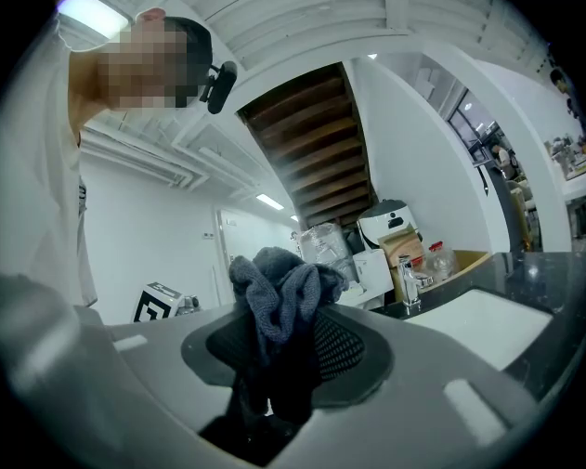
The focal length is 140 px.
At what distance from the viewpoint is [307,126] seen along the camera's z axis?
1437 millimetres

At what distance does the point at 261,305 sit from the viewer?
0.253ft

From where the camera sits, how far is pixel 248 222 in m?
3.090

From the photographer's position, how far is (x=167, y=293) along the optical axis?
168mm

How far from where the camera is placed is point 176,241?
1.528 meters

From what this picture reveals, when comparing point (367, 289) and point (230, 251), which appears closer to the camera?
point (367, 289)

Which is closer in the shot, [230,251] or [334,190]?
[334,190]

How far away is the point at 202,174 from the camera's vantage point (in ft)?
5.510

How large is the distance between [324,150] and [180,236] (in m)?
2.231

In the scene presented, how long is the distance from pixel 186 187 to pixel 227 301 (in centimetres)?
189.3

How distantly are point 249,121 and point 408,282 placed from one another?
1.911 metres

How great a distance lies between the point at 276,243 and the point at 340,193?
2.357 metres

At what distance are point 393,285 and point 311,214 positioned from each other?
169.7cm

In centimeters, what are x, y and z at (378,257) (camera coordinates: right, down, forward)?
(64.6, 17.7, 96.7)

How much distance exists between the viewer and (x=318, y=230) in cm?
151.3

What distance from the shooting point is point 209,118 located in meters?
1.046

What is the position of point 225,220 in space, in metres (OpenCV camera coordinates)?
(-1.252, -0.255, 2.435)

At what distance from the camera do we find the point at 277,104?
117.4 centimetres

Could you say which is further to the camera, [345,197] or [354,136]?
[345,197]

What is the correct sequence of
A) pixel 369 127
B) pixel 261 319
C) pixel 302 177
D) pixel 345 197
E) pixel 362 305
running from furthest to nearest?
1. pixel 345 197
2. pixel 302 177
3. pixel 369 127
4. pixel 362 305
5. pixel 261 319

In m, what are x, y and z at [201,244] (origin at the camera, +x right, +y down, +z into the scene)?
(-1.358, 0.158, 1.879)

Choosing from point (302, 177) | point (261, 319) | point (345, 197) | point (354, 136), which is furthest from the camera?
point (345, 197)

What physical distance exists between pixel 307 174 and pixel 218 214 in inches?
66.44
